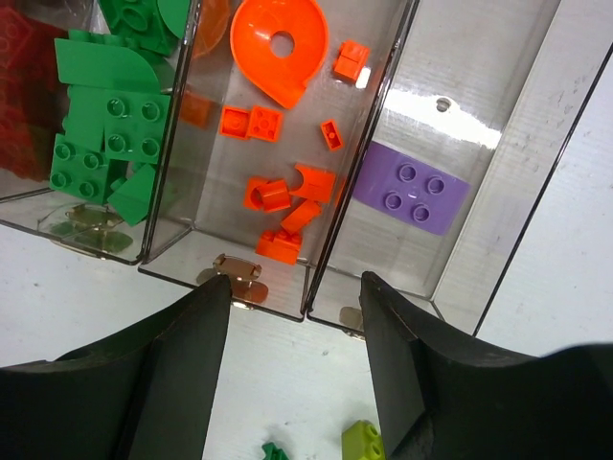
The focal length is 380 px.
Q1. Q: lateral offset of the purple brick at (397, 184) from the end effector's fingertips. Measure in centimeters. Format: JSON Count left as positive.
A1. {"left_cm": -5.1}

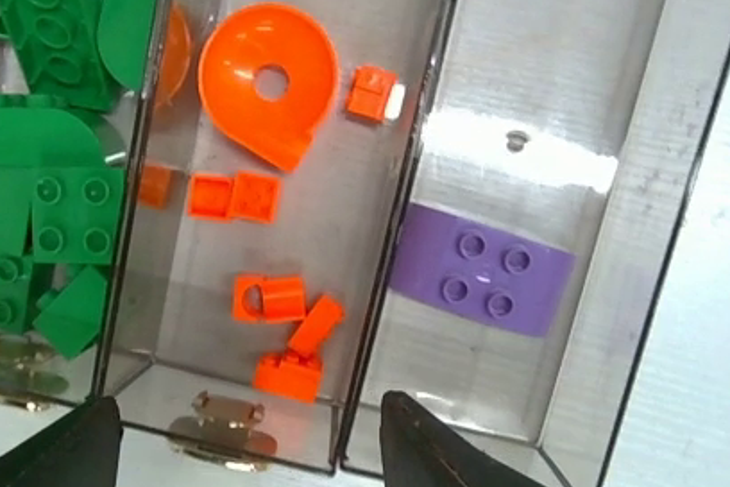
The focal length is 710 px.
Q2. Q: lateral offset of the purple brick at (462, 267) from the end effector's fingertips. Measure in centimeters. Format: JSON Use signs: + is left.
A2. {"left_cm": -7.0}

